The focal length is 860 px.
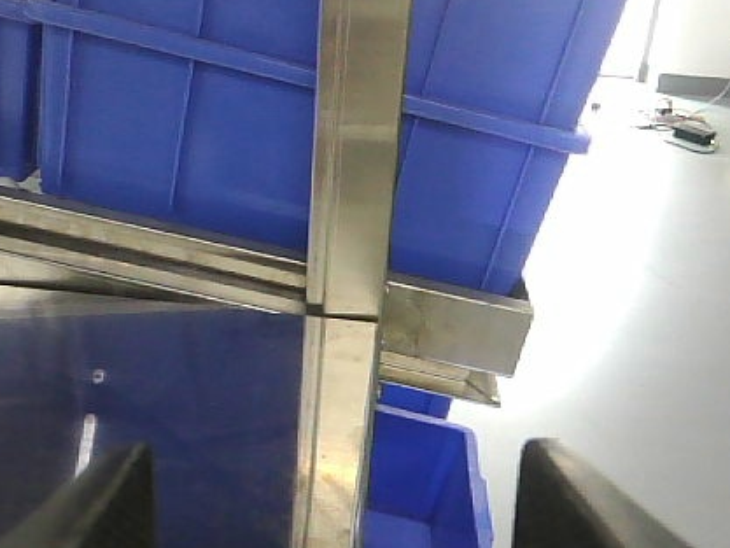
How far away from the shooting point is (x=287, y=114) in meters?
0.740

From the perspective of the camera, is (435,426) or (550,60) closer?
(550,60)

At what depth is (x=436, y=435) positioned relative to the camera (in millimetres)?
1384

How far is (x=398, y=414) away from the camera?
4.535 feet

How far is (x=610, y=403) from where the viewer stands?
2301mm

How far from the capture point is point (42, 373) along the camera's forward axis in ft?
1.963

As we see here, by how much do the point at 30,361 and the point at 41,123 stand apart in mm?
254

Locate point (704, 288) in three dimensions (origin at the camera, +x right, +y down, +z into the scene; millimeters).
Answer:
(1133, 48, 2973)

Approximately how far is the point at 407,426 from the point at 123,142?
76.6cm

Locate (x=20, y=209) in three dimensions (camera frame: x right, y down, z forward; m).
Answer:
(-0.295, -0.055, 0.741)

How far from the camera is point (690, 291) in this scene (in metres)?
2.939

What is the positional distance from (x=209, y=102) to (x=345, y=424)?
319 mm

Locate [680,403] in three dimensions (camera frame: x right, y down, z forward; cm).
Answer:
(82.2, 34.0, 231.7)

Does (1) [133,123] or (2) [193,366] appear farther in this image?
(1) [133,123]

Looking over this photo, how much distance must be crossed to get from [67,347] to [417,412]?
87.6cm

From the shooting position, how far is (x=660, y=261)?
314.2cm

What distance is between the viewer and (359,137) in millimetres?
652

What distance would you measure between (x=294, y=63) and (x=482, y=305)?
0.860 ft

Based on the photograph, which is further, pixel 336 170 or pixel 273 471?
pixel 336 170

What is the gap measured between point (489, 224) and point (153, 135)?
0.307 meters

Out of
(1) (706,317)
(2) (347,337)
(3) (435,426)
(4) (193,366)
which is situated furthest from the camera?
(1) (706,317)

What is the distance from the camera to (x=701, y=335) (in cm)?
266.6

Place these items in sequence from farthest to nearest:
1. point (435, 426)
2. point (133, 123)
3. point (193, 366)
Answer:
point (435, 426) > point (133, 123) > point (193, 366)
